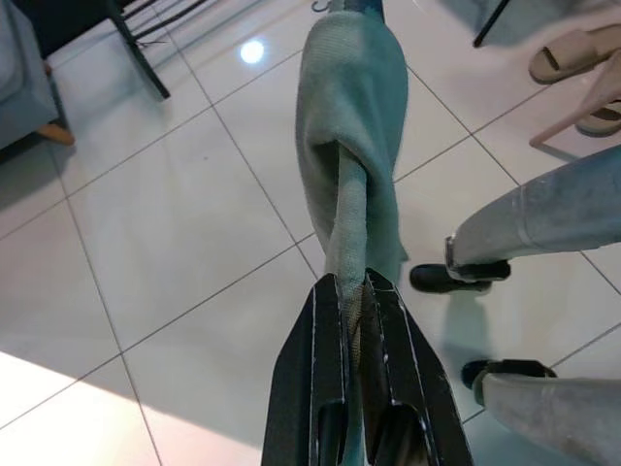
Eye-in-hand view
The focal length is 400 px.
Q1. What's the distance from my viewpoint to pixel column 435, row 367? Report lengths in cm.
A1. 7.3 centimetres or so.

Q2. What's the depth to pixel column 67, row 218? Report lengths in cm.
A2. Approximately 112.3 centimetres.

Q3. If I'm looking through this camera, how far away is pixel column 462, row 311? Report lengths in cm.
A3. Its depth is about 88.1 centimetres.

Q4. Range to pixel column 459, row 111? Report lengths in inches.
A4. 40.5 inches from the camera.

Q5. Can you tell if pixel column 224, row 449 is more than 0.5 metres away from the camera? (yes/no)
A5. yes

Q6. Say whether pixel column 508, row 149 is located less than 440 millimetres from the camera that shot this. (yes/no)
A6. no

